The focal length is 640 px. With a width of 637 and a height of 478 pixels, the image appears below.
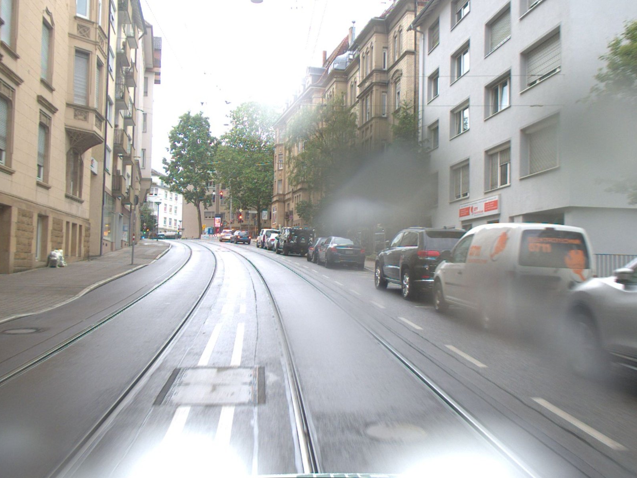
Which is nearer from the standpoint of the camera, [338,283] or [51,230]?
[338,283]

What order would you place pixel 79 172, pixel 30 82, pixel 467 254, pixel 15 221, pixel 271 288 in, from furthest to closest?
1. pixel 79 172
2. pixel 30 82
3. pixel 15 221
4. pixel 271 288
5. pixel 467 254

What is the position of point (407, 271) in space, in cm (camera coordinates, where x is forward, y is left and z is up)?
(1614, -224, -78)

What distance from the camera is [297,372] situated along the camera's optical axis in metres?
7.40

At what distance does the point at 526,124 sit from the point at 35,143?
1816 cm

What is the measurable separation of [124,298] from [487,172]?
19.2m

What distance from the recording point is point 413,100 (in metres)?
43.0

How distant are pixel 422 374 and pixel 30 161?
61.7 ft

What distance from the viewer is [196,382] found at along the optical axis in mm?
6944

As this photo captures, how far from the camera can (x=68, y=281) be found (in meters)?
19.8

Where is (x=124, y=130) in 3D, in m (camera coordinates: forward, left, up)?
(44.64, 13.53, 7.24)

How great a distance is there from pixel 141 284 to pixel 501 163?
17.0 meters

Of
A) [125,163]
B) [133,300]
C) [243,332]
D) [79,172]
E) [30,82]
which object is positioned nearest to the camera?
[243,332]

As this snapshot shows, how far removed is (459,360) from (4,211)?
17.0 metres

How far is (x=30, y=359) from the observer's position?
8251 millimetres

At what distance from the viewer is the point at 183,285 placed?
19617 millimetres

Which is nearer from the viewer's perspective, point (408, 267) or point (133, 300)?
point (133, 300)

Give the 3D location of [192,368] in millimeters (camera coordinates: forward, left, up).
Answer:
(7762, 1516, -1490)

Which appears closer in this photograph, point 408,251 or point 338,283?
point 408,251

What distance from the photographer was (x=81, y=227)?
28.9 m

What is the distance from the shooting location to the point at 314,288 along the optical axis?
18582 millimetres

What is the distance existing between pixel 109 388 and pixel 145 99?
59.5 metres

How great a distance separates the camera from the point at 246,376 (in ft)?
23.7
